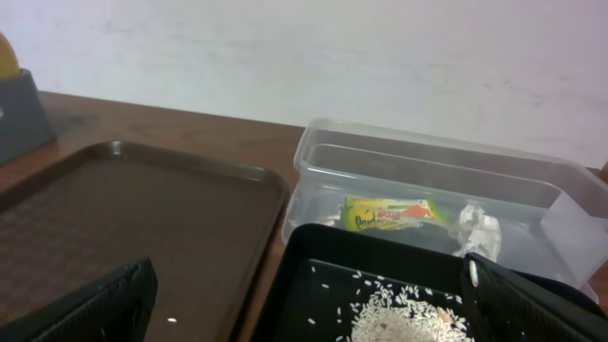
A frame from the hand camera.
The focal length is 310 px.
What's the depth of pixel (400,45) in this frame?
~0.530 m
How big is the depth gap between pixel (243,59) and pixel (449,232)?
~0.230 m
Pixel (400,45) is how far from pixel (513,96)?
~0.230 m
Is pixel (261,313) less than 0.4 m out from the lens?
Yes
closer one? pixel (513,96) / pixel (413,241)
Pixel (413,241)
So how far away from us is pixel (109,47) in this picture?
~0.578 m
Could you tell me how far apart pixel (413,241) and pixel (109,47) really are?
~0.625 m
